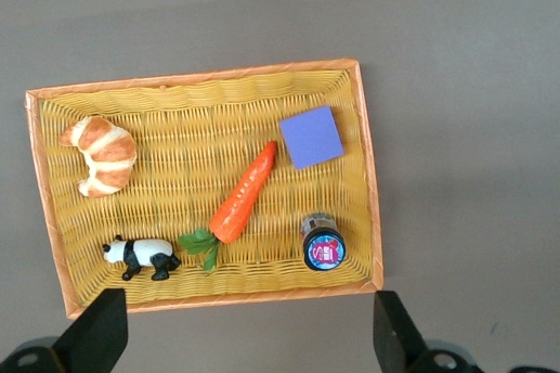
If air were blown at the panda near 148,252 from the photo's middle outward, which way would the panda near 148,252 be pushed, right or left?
left

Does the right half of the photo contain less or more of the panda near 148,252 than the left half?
less

